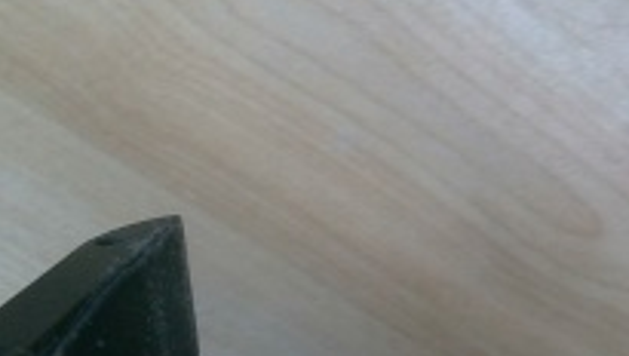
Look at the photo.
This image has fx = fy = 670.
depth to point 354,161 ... 15.2cm
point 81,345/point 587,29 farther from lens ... Point 587,29
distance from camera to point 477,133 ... 14.7cm
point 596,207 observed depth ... 14.2cm
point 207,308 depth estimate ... 15.9cm
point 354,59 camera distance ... 15.2cm
